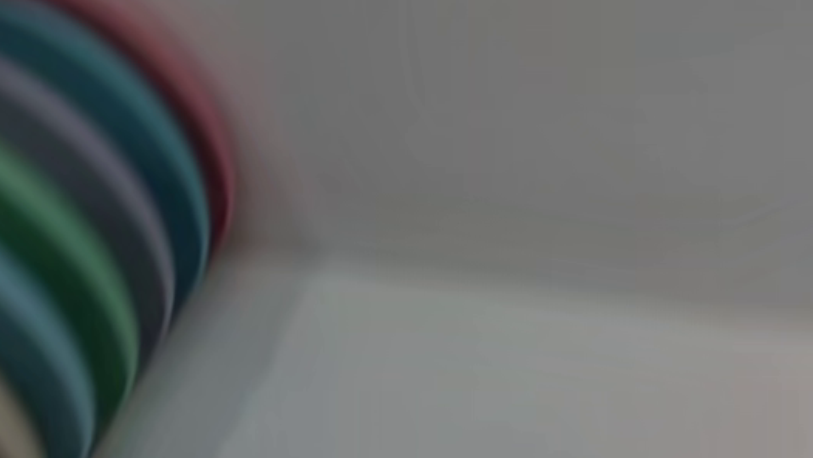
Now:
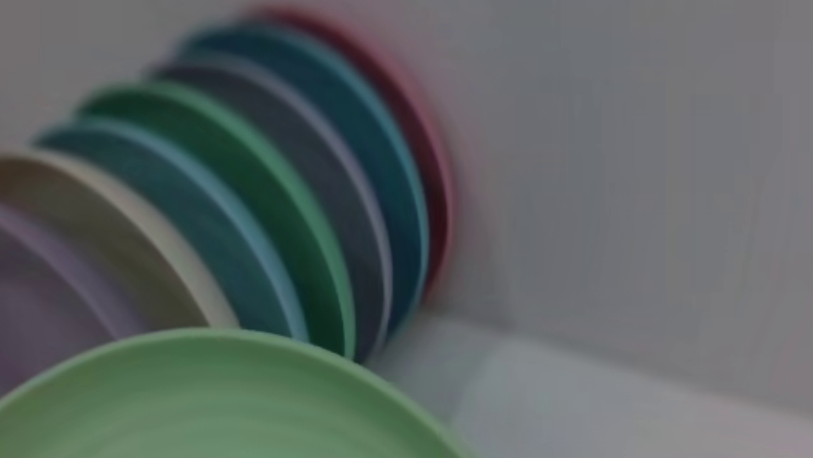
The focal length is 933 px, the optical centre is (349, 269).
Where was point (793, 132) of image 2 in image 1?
[564, 59]
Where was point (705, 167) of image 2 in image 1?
[482, 106]
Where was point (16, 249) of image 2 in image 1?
out of view
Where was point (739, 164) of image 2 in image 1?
[516, 99]
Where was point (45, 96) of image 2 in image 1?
out of view
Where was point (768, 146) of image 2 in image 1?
[542, 76]
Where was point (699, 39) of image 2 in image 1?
out of view
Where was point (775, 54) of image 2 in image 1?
out of view
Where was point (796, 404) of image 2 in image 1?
[612, 327]
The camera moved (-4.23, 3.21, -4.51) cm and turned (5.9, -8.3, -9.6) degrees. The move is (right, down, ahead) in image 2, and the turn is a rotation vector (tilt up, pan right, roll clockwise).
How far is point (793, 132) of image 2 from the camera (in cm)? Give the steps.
In image 1: (564, 59)
Lens distortion: small
With the camera's turn undone = (564, 59) rotated by (-5.9, 8.3, 9.6) degrees = (733, 201)
Parallax in y = 201 - 132 = 69 px
Pixels from centre = 201 - 269 = -68 px
Depth = (focal length * move down - pixels from centre * move ahead) / parallax = (933 * 3.21 - (-68) * (-4.51)) / 69 = (2994.93 - 306.68) / 69 = 2688.25 / 69 = 39.0 cm
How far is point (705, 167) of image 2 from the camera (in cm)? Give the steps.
In image 1: (482, 106)
Lens distortion: small
With the camera's turn undone = (482, 106) rotated by (-5.9, 8.3, 9.6) degrees = (639, 236)
Parallax in y = 236 - 167 = 69 px
Pixels from centre = 236 - 269 = -33 px
Depth = (focal length * move down - pixels from centre * move ahead) / parallax = (933 * 3.21 - (-33) * (-4.51)) / 69 = (2994.93 - 148.83) / 69 = 2846.1 / 69 = 41.2 cm
